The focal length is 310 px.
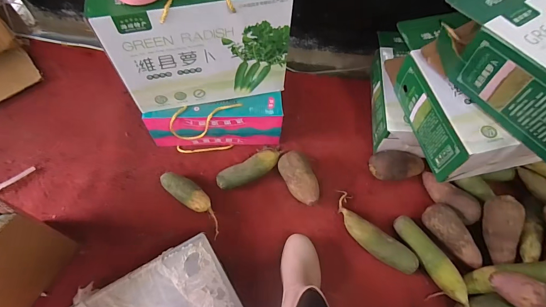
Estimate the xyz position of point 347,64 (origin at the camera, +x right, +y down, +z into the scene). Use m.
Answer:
(0.239, -0.289, 1.001)

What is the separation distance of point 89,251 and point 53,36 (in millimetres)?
710

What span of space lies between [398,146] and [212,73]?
522mm

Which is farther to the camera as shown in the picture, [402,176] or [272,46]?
[402,176]

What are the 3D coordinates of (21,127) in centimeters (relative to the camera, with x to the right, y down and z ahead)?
(-70.2, -7.4, 86.2)

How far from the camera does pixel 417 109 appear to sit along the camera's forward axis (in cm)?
70.0

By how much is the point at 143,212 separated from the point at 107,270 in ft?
0.491

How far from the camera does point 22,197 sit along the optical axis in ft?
2.533

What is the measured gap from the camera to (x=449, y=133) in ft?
1.977

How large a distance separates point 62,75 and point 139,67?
513mm

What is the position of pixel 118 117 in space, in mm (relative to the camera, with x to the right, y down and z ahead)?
(-443, -103, 890)

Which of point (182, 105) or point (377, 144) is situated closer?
point (182, 105)

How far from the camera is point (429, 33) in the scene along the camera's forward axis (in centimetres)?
70.2

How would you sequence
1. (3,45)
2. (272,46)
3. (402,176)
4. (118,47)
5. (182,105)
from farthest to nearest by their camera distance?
1. (3,45)
2. (402,176)
3. (182,105)
4. (272,46)
5. (118,47)

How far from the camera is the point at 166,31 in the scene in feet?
1.835

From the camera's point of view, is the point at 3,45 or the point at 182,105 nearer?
the point at 182,105

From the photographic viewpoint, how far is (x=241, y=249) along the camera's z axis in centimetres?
73.5

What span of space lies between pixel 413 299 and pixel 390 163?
1.060 ft

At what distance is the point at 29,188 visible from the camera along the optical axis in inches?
31.23

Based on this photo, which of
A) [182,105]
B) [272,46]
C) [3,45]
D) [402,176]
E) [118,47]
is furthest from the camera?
[3,45]

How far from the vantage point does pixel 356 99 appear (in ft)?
3.200

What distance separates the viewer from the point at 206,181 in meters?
0.794

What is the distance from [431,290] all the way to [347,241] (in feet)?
0.688
